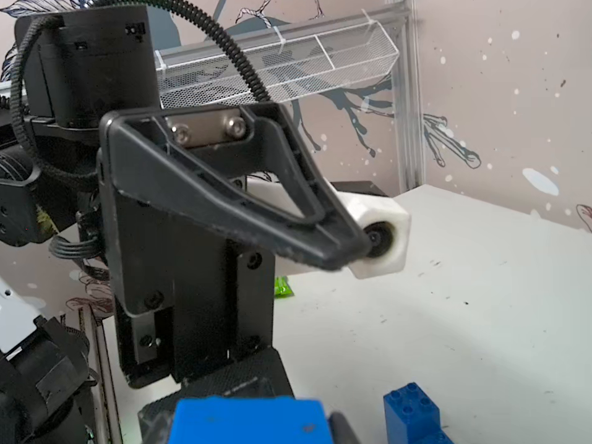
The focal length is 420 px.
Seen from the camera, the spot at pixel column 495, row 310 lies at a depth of 56.4 centimetres.
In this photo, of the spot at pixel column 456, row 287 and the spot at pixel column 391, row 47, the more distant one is the spot at pixel column 391, row 47.
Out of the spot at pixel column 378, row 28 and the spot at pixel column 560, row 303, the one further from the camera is the spot at pixel column 378, row 28.
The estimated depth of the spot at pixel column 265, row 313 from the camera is 19.7 centimetres.
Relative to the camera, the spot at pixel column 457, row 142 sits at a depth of 87.9 centimetres.
